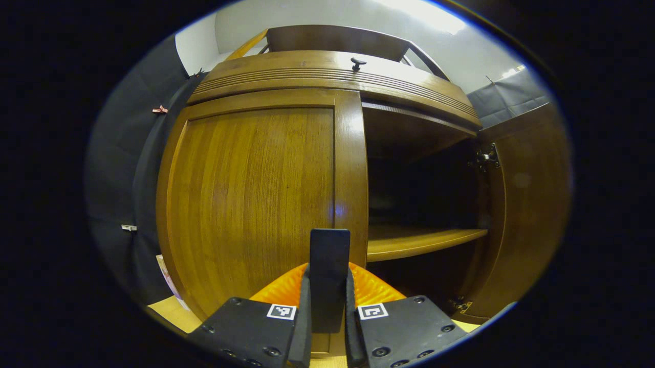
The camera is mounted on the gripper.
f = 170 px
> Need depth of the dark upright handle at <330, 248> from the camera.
114 millimetres
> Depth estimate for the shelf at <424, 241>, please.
195 millimetres
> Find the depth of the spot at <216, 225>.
148 millimetres
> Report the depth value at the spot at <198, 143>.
156 millimetres
